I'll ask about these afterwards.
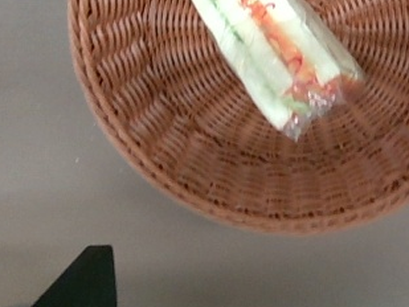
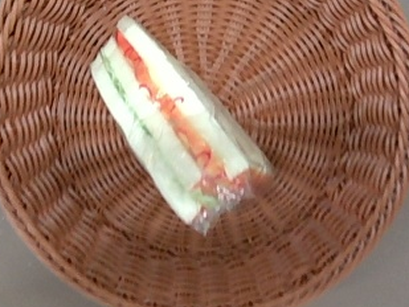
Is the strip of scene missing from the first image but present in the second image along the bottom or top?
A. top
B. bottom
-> A.
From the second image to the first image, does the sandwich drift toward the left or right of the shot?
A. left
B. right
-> B.
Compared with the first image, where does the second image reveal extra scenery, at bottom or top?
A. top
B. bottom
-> A.
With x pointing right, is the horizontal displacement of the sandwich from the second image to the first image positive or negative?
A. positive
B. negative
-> A.
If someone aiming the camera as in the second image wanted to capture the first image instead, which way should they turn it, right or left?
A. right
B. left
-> B.
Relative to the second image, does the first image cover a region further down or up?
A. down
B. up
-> A.
